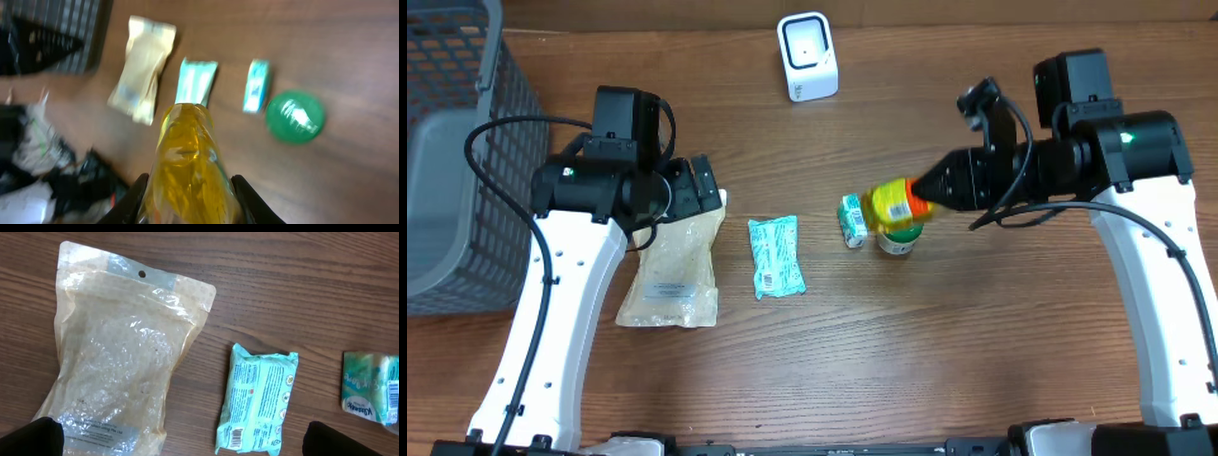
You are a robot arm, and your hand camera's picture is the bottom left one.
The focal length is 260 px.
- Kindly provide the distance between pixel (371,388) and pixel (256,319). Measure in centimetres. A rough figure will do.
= 15
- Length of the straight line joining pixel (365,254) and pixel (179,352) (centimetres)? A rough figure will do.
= 26
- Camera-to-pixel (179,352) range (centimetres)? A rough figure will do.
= 26
